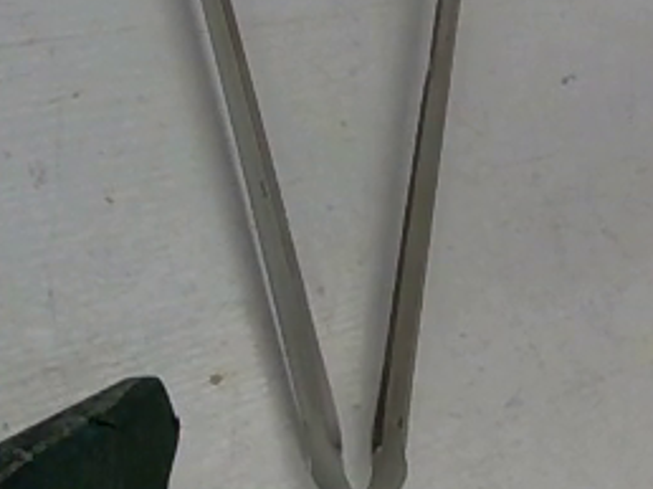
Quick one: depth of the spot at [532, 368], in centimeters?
33.6
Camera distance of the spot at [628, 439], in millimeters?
339
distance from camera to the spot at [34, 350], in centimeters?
28.8
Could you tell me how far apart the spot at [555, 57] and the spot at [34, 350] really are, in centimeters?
21.7
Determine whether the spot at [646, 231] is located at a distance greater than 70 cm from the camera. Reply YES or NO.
NO.
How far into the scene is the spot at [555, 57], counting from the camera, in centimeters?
38.0
